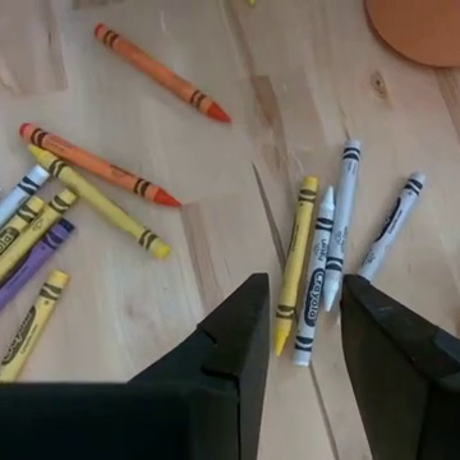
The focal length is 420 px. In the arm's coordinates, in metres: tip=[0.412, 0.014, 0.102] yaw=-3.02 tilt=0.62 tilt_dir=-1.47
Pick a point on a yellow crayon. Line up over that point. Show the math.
Yellow crayon: at (285, 308)
Spot straight below the gripper: (293, 316)
Gap right in the image ≈ -0.004 m
Gap up in the image ≈ 0.003 m
Image right, in the arm's axes = (cos(yaw), sin(yaw)) = (cos(-3.02), sin(-3.02)) = (-0.993, -0.121)
Image up, in the arm's axes = (-sin(yaw), cos(yaw)) = (0.121, -0.993)
Move = gap right · image right + gap up · image up = -0.004 · (-0.993, -0.121) + 0.003 · (0.121, -0.993) = (0.004, -0.002) m
Goal = tip + move = (0.412, 0.014) + (0.004, -0.002) = (0.416, 0.012) m
Length of the move = √(0.004² + (-0.002)²) = 0.004 m
Lined up already (within 0.02 m)? 0.004 < 0.02, so yes
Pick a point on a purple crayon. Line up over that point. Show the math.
Purple crayon: at (41, 251)
Spot straight below the gripper: (293, 316)
Gap right in the image ≈ -0.124 m
Gap up in the image ≈ 0.031 m
Image right, in the arm's axes = (cos(yaw), sin(yaw)) = (cos(-3.02), sin(-3.02)) = (-0.993, -0.121)
Image up, in the arm's axes = (-sin(yaw), cos(yaw)) = (0.121, -0.993)
Move = gap right · image right + gap up · image up = -0.124 · (-0.993, -0.121) + 0.031 · (0.121, -0.993) = (0.127, -0.016) m
Goal = tip + move = (0.412, 0.014) + (0.127, -0.016) = (0.539, -0.002) m
Length of the move = √(0.127² + (-0.016)²) = 0.128 m
Lined up already (within 0.02 m)? 0.128 ≥ 0.02, so no
